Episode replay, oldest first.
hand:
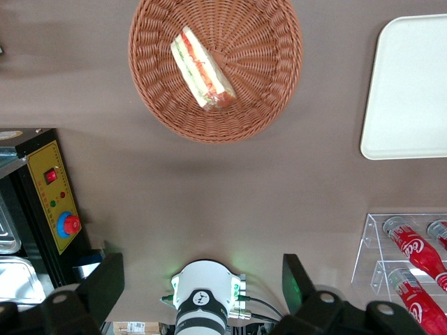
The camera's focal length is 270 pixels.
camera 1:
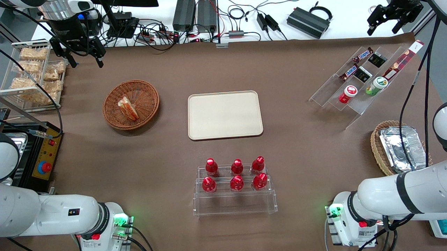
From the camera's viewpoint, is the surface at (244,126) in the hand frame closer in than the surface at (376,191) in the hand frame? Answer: Yes
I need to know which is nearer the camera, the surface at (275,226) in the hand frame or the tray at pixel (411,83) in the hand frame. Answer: The tray at pixel (411,83) in the hand frame
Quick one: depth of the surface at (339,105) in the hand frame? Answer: About 53 cm
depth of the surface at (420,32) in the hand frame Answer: About 47 cm
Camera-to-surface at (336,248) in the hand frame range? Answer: About 69 cm
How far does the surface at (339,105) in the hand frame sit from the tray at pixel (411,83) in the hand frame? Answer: About 13 cm
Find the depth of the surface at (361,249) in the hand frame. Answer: About 69 cm
